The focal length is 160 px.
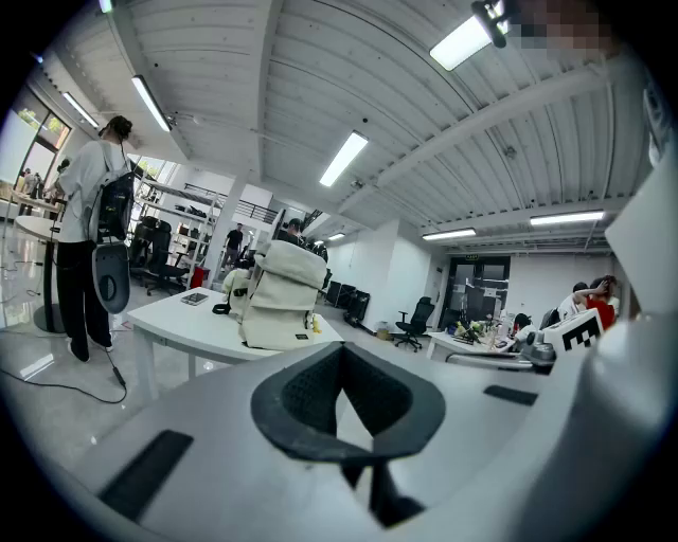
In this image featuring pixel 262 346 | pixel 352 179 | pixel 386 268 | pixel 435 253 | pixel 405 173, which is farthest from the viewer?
pixel 435 253

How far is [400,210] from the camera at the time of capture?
11.202 feet

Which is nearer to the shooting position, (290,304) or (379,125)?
(290,304)

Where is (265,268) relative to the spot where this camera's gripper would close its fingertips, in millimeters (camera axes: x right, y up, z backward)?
(-273, 51, -422)

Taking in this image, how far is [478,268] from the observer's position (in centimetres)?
406.0

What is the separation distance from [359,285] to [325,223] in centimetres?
210.8

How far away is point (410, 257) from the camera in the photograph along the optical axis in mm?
3929

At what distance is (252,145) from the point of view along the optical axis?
2.009 meters

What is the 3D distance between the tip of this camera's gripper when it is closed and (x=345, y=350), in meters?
0.013

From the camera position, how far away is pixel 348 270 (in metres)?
4.965

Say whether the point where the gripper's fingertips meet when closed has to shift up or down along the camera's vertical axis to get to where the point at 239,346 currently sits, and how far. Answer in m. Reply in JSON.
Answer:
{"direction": "down", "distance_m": 0.182}

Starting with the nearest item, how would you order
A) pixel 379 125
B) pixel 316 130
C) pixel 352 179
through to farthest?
pixel 379 125 < pixel 316 130 < pixel 352 179

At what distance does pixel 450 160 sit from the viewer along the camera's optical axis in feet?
5.525

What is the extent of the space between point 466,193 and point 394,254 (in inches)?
78.59

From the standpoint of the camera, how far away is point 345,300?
431.9cm

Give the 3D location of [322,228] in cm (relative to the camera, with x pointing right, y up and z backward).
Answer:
(-59.9, 130.3, -513.9)

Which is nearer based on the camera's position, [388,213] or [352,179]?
[352,179]

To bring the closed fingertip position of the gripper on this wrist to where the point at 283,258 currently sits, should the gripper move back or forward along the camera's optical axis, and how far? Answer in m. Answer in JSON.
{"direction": "forward", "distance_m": 0.448}

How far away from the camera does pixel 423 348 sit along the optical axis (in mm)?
3150

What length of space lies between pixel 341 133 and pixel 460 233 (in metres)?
2.810

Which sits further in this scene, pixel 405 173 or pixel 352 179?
pixel 352 179

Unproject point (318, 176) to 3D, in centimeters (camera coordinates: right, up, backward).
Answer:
(-44.8, 182.5, -291.5)

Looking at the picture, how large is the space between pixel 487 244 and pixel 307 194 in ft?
16.440

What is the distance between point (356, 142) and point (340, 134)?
0.593m

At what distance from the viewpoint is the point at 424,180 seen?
2274 millimetres

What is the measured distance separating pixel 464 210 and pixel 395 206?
145.6 cm

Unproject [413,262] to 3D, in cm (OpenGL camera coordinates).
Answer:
(191.1, 14.8, -398.0)
